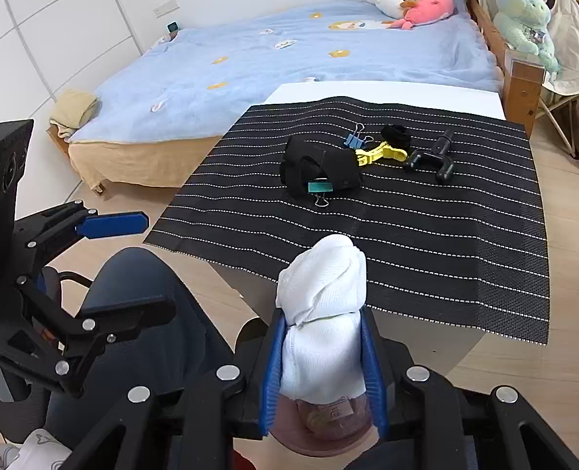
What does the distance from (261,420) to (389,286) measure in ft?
0.586

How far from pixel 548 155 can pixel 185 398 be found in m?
1.337

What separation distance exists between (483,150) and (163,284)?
15.62 inches

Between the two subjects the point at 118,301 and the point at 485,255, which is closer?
the point at 485,255

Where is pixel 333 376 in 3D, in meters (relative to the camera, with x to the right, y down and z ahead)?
(0.015, 0.052, 0.101)

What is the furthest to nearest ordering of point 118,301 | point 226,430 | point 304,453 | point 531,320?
point 304,453
point 118,301
point 531,320
point 226,430

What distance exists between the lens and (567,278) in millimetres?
558

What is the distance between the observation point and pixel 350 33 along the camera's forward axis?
2.966 ft

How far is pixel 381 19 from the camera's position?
984 mm

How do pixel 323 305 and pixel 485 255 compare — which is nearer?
pixel 323 305

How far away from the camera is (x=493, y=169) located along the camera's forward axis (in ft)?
0.854

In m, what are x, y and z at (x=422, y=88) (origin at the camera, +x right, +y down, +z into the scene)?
(0.204, -0.235, 0.398)

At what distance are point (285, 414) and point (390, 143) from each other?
51.1 cm

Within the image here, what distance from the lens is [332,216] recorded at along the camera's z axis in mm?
282

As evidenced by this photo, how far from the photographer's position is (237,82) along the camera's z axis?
0.768 meters

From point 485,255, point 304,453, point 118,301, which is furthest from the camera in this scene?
point 304,453

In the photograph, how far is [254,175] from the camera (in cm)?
35.2

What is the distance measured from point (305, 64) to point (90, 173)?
122.6 cm

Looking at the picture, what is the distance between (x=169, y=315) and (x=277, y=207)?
0.582 feet

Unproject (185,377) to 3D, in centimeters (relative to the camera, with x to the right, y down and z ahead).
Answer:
(-13.2, 17.2, 32.2)

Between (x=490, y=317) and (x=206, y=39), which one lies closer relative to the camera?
(x=490, y=317)

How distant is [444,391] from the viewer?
6.5 cm

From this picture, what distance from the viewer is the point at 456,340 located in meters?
0.325
